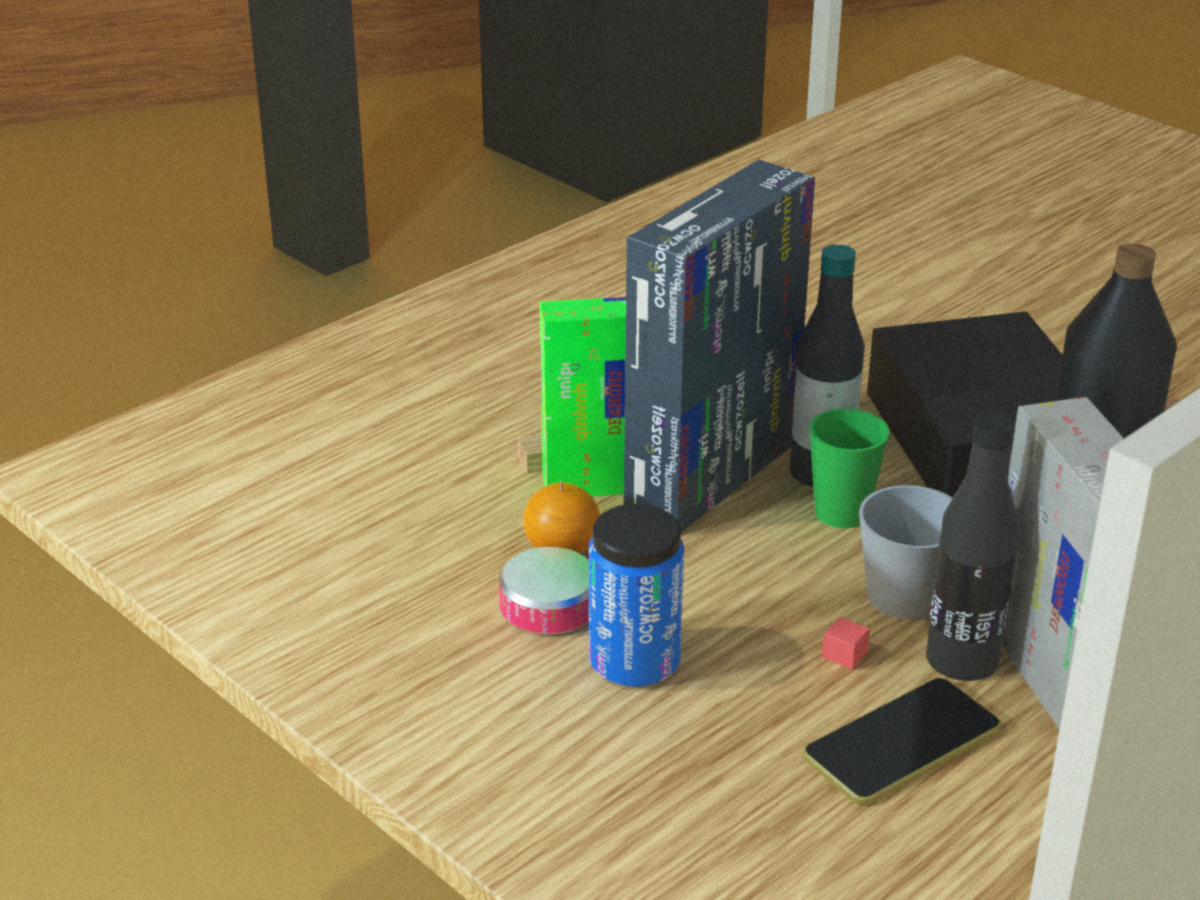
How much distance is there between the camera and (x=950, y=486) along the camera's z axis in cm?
172.4

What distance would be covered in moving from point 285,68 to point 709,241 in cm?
200.6

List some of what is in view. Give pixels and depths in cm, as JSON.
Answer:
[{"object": "box", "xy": [714, 338], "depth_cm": 164.2}, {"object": "phone", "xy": [901, 740], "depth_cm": 147.6}]

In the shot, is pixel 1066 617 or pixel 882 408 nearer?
pixel 1066 617

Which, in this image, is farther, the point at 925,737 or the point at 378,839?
the point at 378,839

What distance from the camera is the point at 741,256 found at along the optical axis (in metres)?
1.630

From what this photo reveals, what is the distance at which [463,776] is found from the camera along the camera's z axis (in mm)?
1454

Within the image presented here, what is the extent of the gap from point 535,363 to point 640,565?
53.4cm

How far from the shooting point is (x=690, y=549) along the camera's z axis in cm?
169.7

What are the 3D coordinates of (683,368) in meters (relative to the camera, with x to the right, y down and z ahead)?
(0.071, -0.069, 1.617)

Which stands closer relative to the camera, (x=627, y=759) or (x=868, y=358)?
(x=627, y=759)

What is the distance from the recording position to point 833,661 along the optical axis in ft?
5.139

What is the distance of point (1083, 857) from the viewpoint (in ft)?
2.924

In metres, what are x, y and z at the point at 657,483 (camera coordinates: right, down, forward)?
(0.051, 0.030, 1.698)

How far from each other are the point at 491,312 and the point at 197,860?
803mm

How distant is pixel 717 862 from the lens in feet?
4.526

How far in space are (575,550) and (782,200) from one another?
1.157ft

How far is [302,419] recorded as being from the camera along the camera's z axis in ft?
6.150
